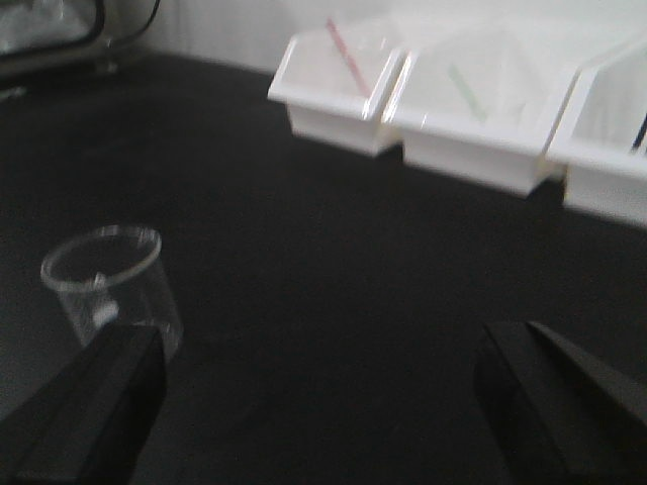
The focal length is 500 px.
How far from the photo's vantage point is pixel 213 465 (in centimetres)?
24.3

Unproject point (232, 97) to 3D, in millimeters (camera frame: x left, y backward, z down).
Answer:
(142, -786, -202)

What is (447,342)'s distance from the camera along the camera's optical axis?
11.88 inches

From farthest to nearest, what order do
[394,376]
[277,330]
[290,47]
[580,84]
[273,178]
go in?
[290,47] → [273,178] → [580,84] → [277,330] → [394,376]

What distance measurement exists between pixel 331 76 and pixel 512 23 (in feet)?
0.72

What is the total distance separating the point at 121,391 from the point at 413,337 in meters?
0.24

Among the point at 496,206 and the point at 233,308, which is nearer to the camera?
the point at 233,308

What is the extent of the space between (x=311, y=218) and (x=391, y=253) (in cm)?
8.7

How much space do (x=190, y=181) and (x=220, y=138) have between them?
11.8 cm

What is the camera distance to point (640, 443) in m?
0.07

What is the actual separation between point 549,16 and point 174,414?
55.0 cm

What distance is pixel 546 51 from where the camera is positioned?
1.828 ft

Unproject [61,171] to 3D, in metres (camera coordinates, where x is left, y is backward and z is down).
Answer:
(0.294, -0.568, -0.061)

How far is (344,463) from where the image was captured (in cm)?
23.8

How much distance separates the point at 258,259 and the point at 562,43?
1.358 feet

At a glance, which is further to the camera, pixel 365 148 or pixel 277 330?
pixel 365 148

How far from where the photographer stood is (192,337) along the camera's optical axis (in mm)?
319

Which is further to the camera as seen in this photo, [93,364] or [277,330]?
[277,330]

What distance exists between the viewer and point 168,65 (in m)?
1.03

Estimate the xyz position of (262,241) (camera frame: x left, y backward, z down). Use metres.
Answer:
(0.049, -0.410, 0.014)

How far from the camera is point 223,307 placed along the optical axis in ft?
1.13

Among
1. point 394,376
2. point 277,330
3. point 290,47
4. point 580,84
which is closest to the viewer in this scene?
point 394,376

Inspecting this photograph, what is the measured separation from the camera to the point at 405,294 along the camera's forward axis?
0.34 m
